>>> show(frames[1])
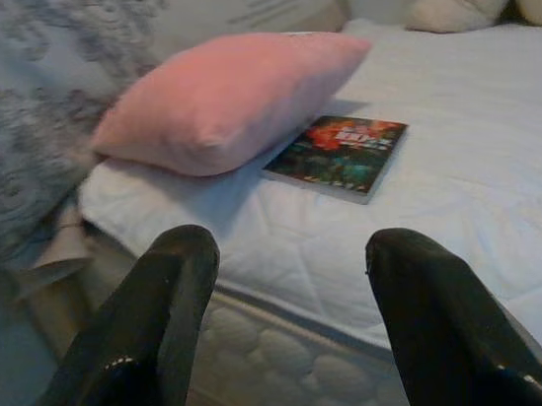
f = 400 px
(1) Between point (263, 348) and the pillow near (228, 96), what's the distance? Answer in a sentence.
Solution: The direct distance between point (263, 348) and the pillow near (228, 96) works out to 29.3cm.
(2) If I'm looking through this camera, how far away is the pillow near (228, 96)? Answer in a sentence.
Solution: The z-distance from the camera to the pillow near (228, 96) is 45.9cm.
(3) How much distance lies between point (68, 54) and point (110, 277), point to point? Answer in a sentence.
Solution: The estimated distance from point (110, 277) to point (68, 54) is 33.2cm.
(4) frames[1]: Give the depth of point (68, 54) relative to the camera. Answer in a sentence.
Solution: Point (68, 54) is at a depth of 57.7cm.
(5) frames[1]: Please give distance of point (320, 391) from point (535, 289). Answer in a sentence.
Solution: Point (320, 391) and point (535, 289) sit about 23.2cm from each other.
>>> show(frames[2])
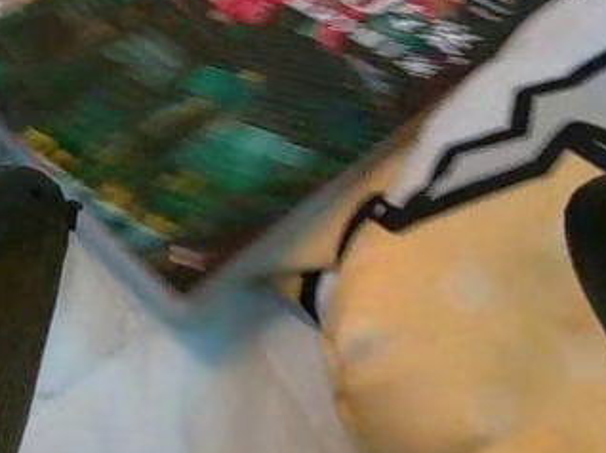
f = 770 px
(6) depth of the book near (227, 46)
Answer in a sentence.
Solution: The book near (227, 46) has a depth from the camera of 26.0cm.
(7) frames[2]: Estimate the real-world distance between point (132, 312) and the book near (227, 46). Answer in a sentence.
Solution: The straight-line distance between point (132, 312) and the book near (227, 46) is 9.6cm.
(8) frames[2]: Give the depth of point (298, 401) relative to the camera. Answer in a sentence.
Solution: The scene depth at point (298, 401) is 21.6cm.
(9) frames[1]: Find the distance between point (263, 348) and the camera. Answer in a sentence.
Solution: Point (263, 348) has a depth from the camera of 45.9cm.
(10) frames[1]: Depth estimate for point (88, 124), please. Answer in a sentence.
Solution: The scene depth at point (88, 124) is 59.7cm.
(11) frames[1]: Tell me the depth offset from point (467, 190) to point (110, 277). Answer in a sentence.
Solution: The depth offset of point (110, 277) relative to point (467, 190) is 12.5cm.
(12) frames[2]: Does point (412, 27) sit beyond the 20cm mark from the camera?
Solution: yes
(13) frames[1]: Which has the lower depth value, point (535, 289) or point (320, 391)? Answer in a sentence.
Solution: Point (535, 289) and point (320, 391) differ in depth, and the closer of them is point (535, 289).
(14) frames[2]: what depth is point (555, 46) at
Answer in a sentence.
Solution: Point (555, 46) appears at a camera distance of 21.8cm.
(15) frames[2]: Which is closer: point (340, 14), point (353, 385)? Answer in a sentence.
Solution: Of point (340, 14) and point (353, 385), nearest the camera position is point (353, 385).
